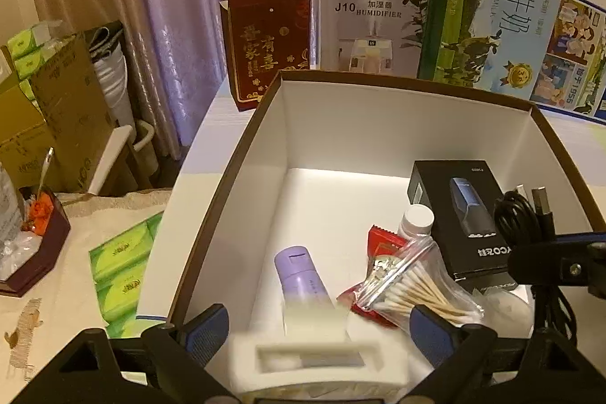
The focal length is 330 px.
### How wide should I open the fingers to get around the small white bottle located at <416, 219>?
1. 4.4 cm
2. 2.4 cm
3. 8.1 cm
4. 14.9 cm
2

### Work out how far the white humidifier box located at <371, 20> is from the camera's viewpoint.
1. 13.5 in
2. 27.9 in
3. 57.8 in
1

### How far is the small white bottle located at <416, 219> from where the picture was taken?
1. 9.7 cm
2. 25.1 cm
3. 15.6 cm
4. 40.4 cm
2

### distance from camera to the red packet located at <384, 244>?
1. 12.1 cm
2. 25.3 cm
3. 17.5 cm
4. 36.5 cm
2

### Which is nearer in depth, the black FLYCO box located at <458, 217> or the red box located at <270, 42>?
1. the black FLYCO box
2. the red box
1

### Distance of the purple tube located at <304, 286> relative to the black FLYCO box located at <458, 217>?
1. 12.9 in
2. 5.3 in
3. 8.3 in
2

